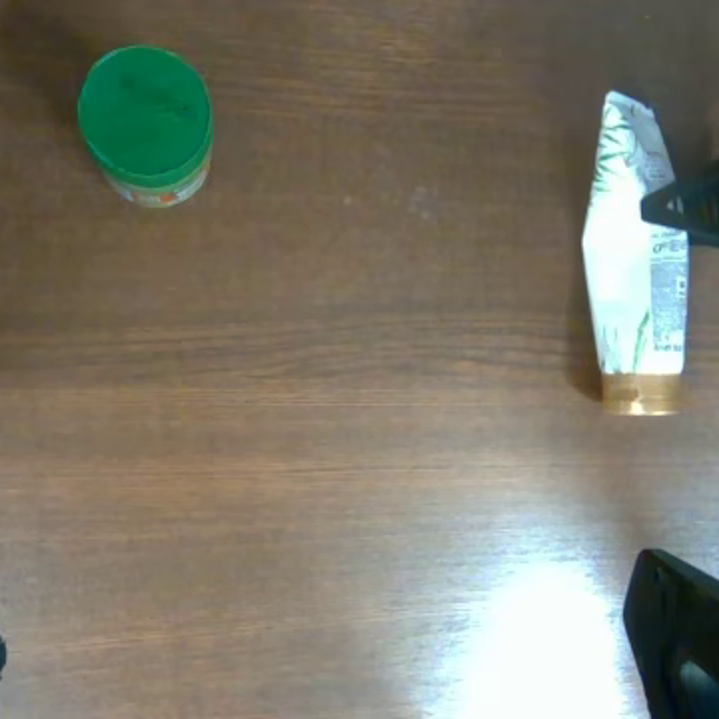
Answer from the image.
**Would cropping away the left half of this picture keep the green-lidded jar in view?**
no

**If a spotlight sweeping sideways lit the green-lidded jar first and then the tube, which way was it moving, right or left?**
right

**When adding a border on one side to centre the tube, which side is left without a border, left or right?**
left

